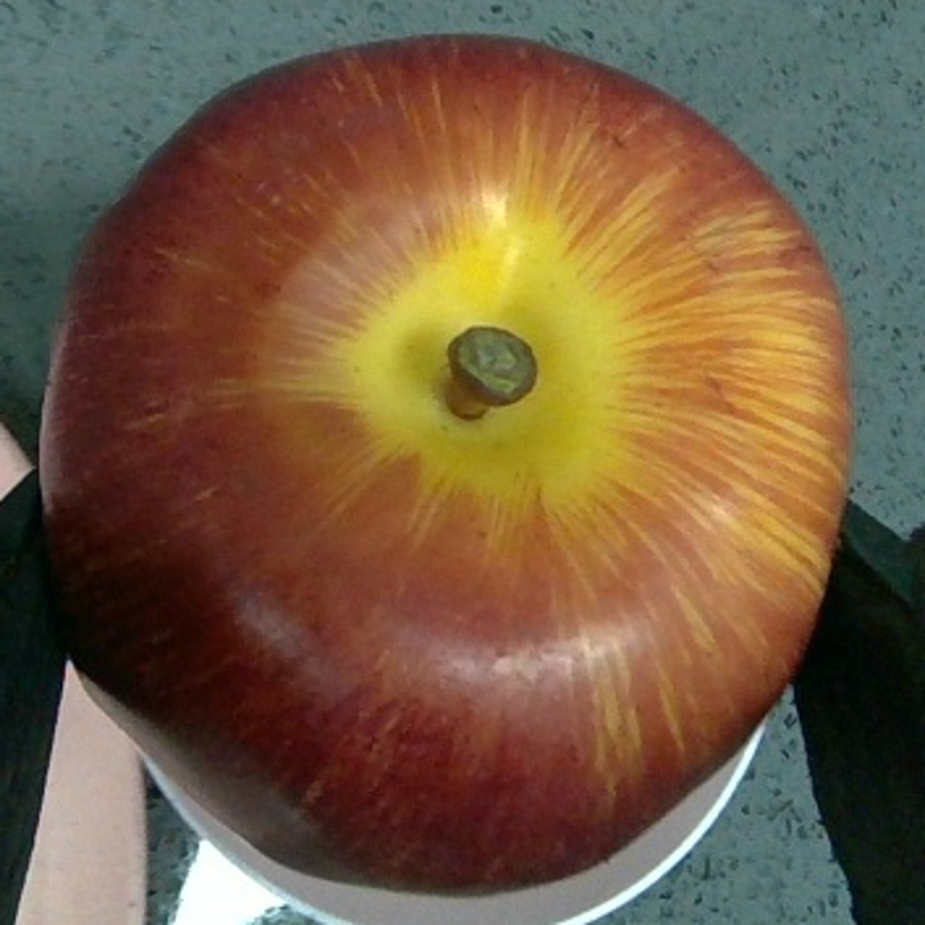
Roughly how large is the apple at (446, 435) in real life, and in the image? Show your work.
Actual size ≈ 7.0 cm
Edges: (383, 883), (503, 40)
Size in pixels = √((503 - 383)² + (883 - 40)²) = 851 px
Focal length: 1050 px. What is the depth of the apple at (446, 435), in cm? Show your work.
Distance from the camera = focal length × actual size / size in pixels = 1050 × 7.0 / 851 = 8.6 cm
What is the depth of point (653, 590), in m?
0.075
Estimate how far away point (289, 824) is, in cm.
7.8
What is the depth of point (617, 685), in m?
0.074
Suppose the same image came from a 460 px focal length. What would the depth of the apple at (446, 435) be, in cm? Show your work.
Distance from the camera = focal length × actual size / size in pixels = 460 × 7.0 / 851 = 3.8 cm
